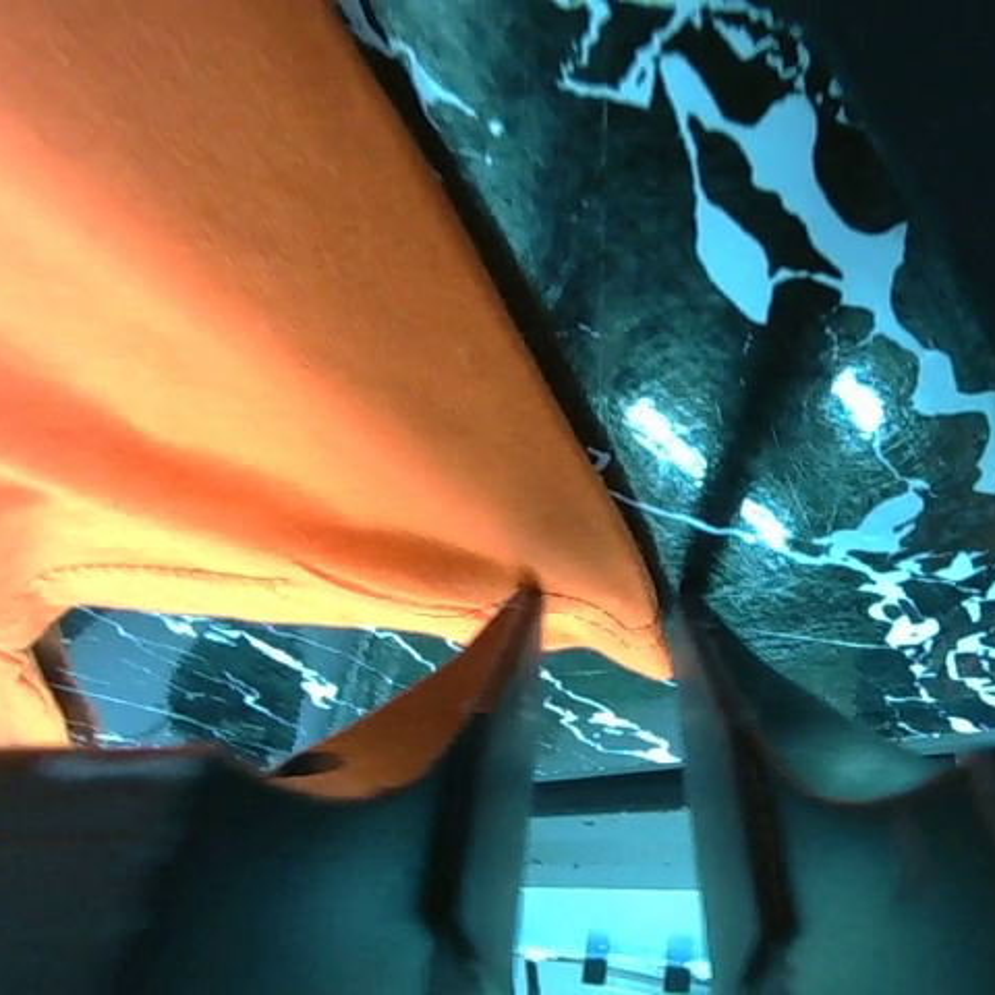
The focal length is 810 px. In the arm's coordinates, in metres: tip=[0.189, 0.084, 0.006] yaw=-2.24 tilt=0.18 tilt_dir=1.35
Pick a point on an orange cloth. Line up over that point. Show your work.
Orange cloth: pixel (245, 392)
Where the gripper would land: (606, 612)
Error right in the image: about -0.042 m
Error up in the image: about 0.060 m
Image right, in the arm's axes = (cos(yaw), sin(yaw)) = (cos(-2.24), sin(-2.24)) = (-0.620, -0.784)
Image up, in the arm's axes = (-sin(yaw), cos(yaw)) = (0.784, -0.620)
Move = error right * image right + error up * image up = -0.042 * (-0.620, -0.784) + 0.060 * (0.784, -0.620) = (0.073, -0.004) m
New position = tip + move = (0.189, 0.084) + (0.073, -0.004) = (0.262, 0.080) m
Distance to move = sqrt(0.073^2 + (-0.004)^2) = 0.073 m
Lined up already (within 0.02 m)? 0.073 >= 0.02, so no
